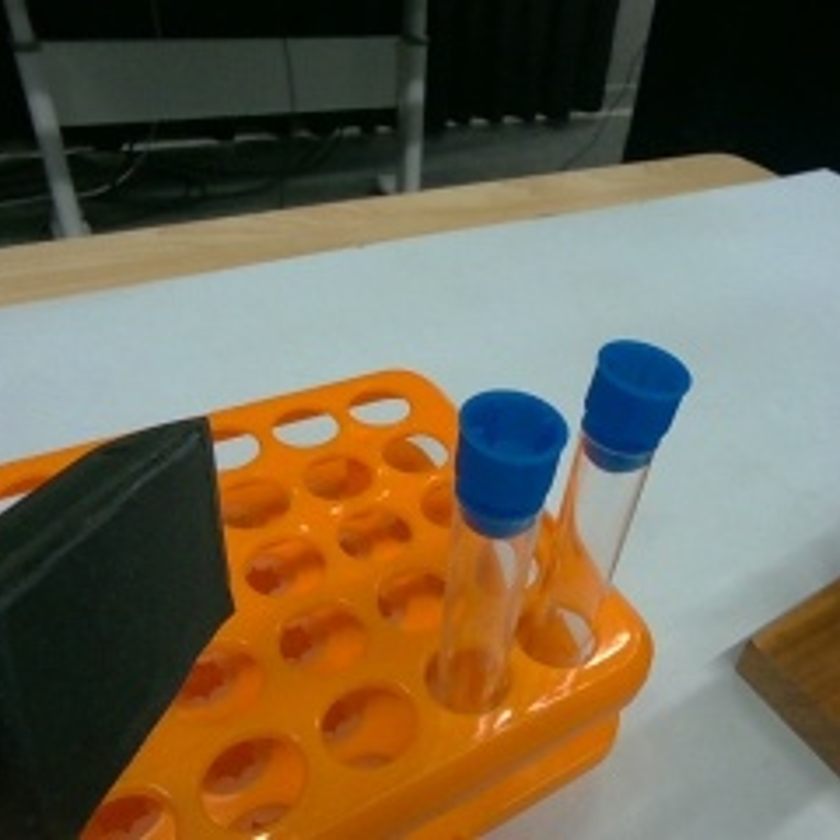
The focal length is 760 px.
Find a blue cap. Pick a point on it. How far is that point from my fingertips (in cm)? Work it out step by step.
Where the fingertips would meet: pixel (586, 471), depth ≈ 11.4 cm
Blue cap: pixel (512, 428), depth ≈ 11.3 cm
Ahead = object depth - fingertip depth = 11.3 - 11.4 = -0.1 cm
Right of the fingertips ≈ -1.1 cm
Down from the fingertips ≈ -0.6 cm
Distance = √(ahead² + right² + down²) = √((-0.1)² + (-1.1)² + (-0.6)²) = 1.3 cm
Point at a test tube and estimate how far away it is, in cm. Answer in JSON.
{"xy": [642, 379], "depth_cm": 12.7}
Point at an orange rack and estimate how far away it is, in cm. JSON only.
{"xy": [306, 743], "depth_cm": 14.1}
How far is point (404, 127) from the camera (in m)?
1.757
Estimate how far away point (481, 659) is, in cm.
14.1
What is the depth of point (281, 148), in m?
2.115
